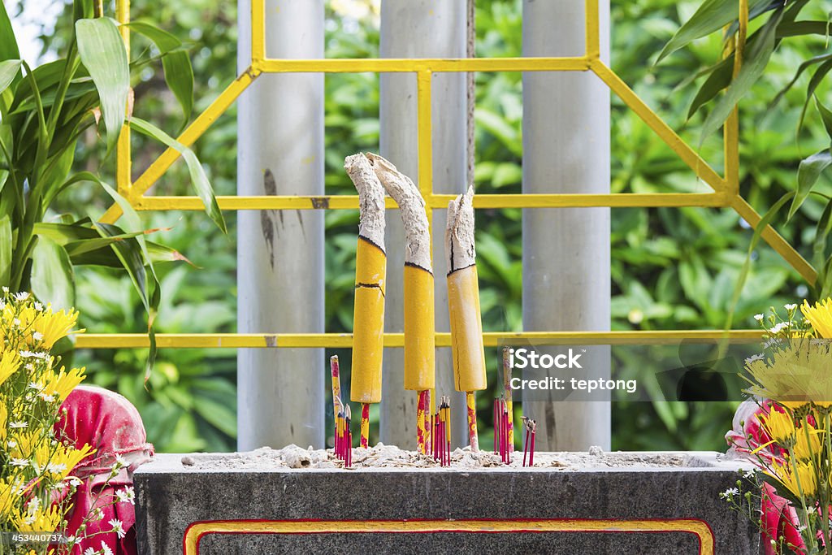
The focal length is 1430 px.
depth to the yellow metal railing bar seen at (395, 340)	7 feet
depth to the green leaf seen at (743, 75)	7 feet
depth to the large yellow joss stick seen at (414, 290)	6 feet
